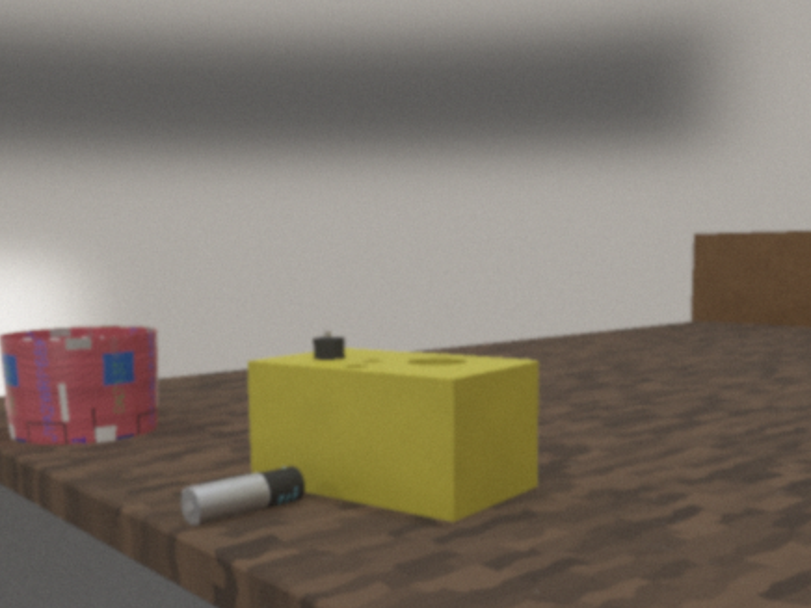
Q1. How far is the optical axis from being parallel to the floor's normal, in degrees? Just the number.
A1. 87

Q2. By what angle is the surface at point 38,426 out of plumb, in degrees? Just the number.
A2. 4

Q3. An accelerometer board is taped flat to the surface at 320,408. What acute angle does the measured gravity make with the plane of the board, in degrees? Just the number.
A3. 0

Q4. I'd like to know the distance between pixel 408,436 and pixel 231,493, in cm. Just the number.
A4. 10.2

